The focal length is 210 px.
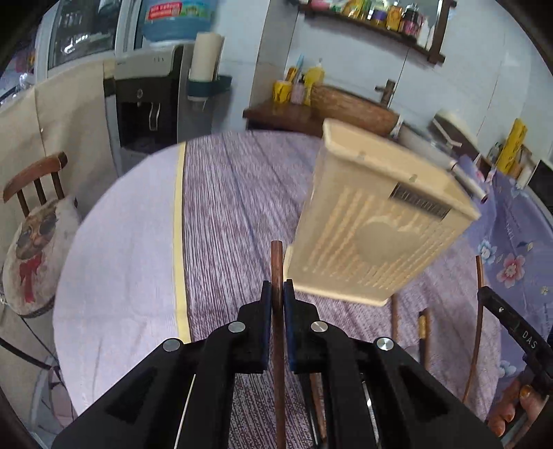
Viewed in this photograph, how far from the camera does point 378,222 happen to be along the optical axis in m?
0.136

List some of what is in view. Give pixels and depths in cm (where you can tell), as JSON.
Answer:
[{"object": "round table", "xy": [225, 193], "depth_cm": 30.3}, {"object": "wooden chair", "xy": [38, 214]}, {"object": "cream utensil holder", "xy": [377, 228], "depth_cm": 14.0}, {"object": "brown chopstick", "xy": [277, 266]}]

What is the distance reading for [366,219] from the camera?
13.7cm

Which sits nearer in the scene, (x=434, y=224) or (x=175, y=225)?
(x=434, y=224)

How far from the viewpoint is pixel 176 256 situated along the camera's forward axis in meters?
0.214

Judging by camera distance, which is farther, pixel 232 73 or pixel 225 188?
pixel 232 73

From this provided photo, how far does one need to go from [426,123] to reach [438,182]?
1.080m

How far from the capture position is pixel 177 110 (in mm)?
551

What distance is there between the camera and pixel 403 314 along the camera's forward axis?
21.5 cm

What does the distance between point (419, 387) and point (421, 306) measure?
247 millimetres

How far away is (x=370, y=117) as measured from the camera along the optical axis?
60.4 cm

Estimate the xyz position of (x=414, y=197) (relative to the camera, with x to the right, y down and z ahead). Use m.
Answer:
(0.089, -0.023, 0.116)

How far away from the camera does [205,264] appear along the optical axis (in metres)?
0.216

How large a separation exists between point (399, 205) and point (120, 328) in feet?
0.830

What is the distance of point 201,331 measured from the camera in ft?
0.549

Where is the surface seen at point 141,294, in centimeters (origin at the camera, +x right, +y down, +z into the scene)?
(-13.5, 6.2, 17.3)

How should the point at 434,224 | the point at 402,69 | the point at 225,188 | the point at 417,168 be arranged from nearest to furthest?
the point at 434,224 < the point at 417,168 < the point at 225,188 < the point at 402,69

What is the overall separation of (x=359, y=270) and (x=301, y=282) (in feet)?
0.199
